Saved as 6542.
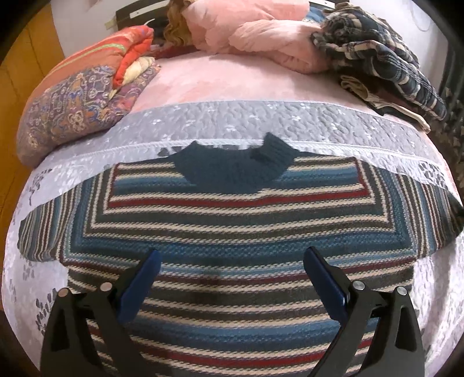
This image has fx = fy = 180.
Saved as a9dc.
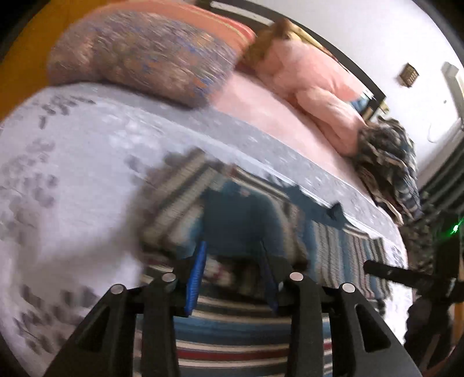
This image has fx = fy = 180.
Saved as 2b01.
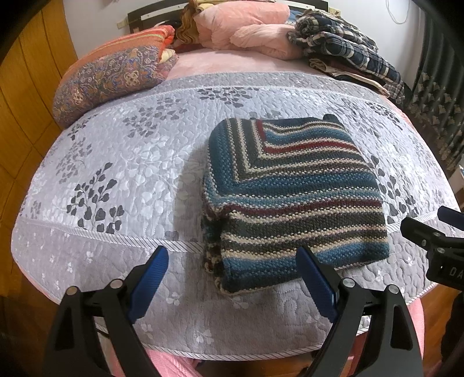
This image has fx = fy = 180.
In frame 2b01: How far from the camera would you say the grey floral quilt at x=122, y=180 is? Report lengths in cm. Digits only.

30.7

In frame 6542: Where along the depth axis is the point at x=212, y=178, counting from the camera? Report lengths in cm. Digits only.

24.5

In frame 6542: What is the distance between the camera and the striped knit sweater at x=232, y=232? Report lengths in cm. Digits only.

20.4

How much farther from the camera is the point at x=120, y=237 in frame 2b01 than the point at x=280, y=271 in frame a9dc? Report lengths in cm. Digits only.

16.4

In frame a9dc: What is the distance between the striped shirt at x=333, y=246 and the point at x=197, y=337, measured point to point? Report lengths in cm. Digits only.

26.9

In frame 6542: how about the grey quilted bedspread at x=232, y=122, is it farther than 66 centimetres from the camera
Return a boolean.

False

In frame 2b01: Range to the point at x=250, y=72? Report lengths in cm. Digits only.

56.4

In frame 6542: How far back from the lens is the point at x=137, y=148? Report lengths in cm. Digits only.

30.8

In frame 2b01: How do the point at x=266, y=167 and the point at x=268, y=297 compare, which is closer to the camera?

point at x=268, y=297

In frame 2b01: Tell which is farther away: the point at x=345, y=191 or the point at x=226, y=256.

point at x=345, y=191

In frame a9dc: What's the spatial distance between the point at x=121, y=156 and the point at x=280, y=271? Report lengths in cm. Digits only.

26.9

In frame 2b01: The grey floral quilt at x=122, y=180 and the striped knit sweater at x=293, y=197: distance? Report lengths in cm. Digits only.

31.1

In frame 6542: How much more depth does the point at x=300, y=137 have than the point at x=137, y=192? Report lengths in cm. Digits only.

5.6

